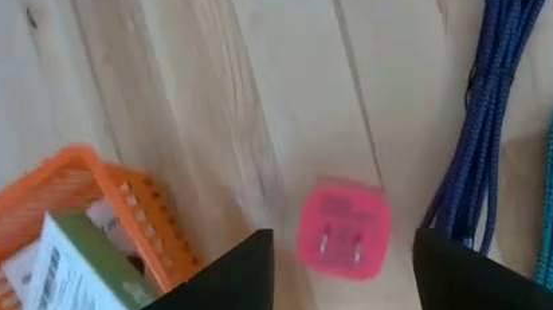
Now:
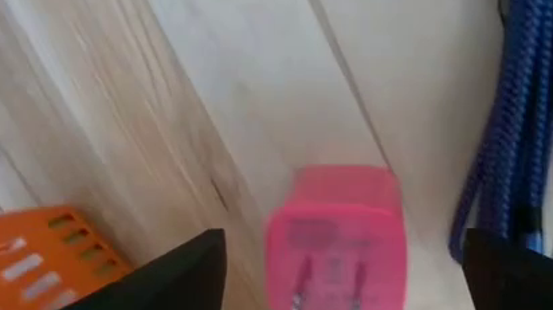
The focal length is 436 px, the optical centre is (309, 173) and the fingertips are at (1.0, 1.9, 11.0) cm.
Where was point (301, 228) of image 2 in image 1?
[327, 203]
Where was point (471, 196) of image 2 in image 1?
[433, 211]
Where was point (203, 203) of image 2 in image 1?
[247, 187]
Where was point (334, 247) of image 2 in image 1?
[346, 219]
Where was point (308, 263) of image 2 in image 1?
[328, 227]
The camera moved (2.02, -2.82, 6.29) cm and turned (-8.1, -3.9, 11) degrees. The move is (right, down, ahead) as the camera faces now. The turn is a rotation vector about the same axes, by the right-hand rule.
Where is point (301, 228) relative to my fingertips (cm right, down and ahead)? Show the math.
Same point in image 1: (327, 203)
Lens distortion: small
Corrected for the turn = (327, 203) rotated by (8.1, 3.9, -11) degrees = (356, 135)
Shift in y = 135 - 228 = -93 px
Pixels from centre = 135 - 173 = -38 px
Depth = (focal length · move down - pixels from centre · move ahead) / shift = (436 · (-2.82) - (-38) · 6.29) / (-93) = (-1229.52 - (-239.02)) / (-93) = -990.5 / (-93) = 10.7 cm
Right of the camera = (x - centre x) · depth / focal length = (301 - 309) · 10.7 / 436 = -0.2 cm
Down from the camera = (y - centre y) · depth / focal length = (228 - 173) · 10.7 / 436 = 1.3 cm
From the fingertips = (right, down, depth) - fingertips = (-0.2, 1.3, 10.7) - (1.0, 1.9, 11.0) = (-1.2, -0.6, -0.3) cm
Is that point where the fingertips would close? yes
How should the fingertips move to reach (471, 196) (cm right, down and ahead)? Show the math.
Same point in image 1: (433, 211)
Lens distortion: small
Corrected for the turn = (433, 211) rotated by (8.1, 3.9, -11) degrees = (465, 122)
Shift in y = 122 - 196 = -74 px
Pixels from centre = 122 - 173 = -51 px
Depth = (focal length · move down - pixels from centre · move ahead) / shift = (436 · (-2.82) - (-51) · 6.29) / (-74) = (-1229.52 - (-320.79)) / (-74) = -908.73 / (-74) = 12.3 cm
Right of the camera = (x - centre x) · depth / focal length = (471 - 309) · 12.3 / 436 = 4.6 cm
Down from the camera = (y - centre y) · depth / focal length = (196 - 173) · 12.3 / 436 = 0.6 cm
From the fingertips = (right, down, depth) - fingertips = (4.6, 0.6, 12.3) - (1.0, 1.9, 11.0) = (3.6, -1.3, 1.3) cm
Is that point where the fingertips would close? no
